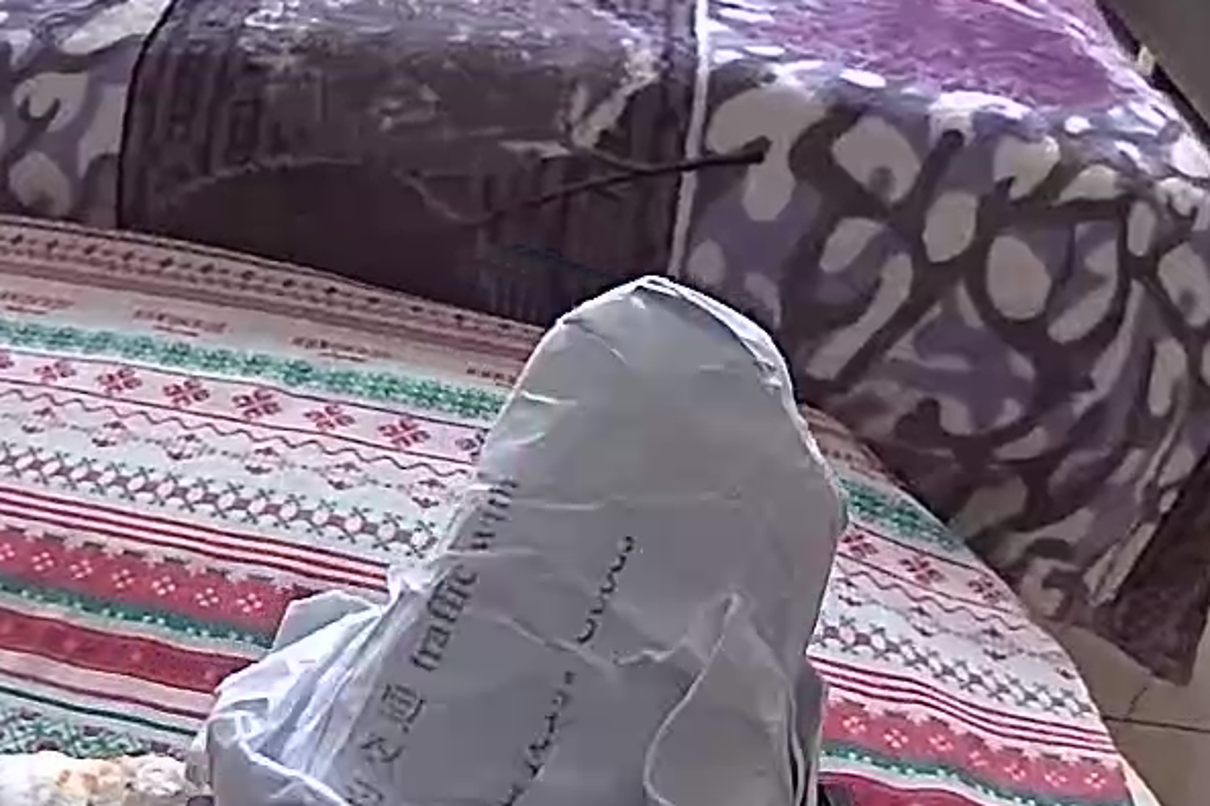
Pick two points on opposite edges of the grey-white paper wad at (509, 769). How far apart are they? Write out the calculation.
Physical span ≈ 5.1 cm
Opposite edges: (206, 735), (811, 803)
Apparent span = √((811 − 206)² + (803 − 735)²) = 609 px
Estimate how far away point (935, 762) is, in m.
0.363
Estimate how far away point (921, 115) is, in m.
0.526
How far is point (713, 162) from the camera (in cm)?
52.6
